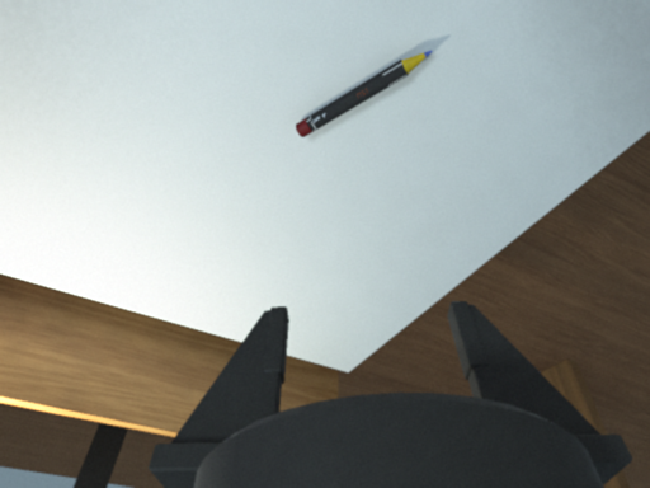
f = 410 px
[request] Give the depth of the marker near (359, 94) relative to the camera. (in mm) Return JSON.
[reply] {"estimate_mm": 339}
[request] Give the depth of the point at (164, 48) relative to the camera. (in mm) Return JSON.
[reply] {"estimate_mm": 332}
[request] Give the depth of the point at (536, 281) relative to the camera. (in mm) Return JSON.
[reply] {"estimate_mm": 1450}
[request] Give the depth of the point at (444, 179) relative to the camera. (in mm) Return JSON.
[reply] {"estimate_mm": 414}
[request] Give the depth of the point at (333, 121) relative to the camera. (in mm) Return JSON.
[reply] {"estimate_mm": 372}
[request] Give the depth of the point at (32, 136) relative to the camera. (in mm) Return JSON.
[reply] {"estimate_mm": 396}
